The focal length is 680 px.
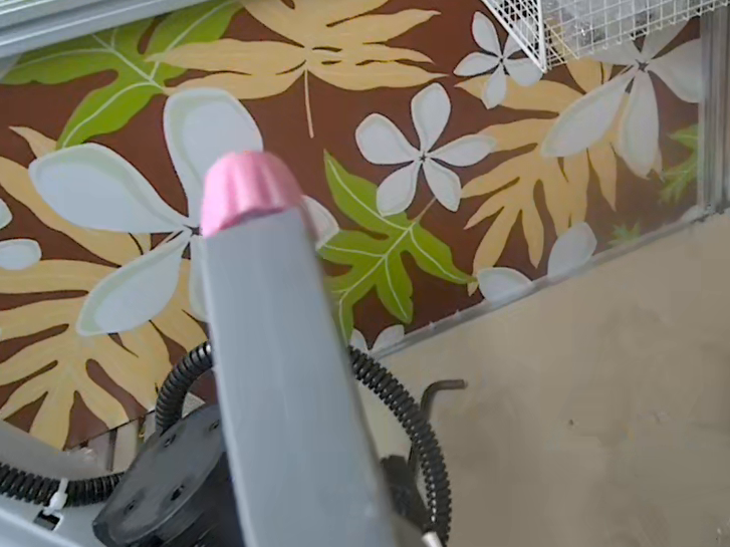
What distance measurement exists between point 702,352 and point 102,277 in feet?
1.957

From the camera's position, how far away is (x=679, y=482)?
1.815 feet

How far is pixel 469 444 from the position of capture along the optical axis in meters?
0.661

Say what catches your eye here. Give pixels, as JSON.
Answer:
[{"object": "grey-and-pink nozzle", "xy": [325, 484]}]

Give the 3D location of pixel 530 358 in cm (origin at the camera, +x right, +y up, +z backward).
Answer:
(18.2, -8.6, -71.2)

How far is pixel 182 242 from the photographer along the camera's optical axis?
0.728 meters

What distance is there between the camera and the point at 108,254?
720 mm

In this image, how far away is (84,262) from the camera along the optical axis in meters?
0.721

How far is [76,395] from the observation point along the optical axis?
0.802 meters

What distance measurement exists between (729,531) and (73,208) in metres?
0.629

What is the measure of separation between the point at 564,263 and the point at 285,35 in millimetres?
435

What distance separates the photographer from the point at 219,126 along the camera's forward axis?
2.199 ft

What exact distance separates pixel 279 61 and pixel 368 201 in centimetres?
16.5

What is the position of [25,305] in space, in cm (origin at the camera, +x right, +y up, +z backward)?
(-30.0, -2.6, -73.4)

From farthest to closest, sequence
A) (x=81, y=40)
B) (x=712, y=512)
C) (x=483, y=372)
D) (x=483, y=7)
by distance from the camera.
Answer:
(x=483, y=372), (x=483, y=7), (x=81, y=40), (x=712, y=512)

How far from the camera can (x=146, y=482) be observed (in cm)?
30.0

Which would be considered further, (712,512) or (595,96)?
(595,96)
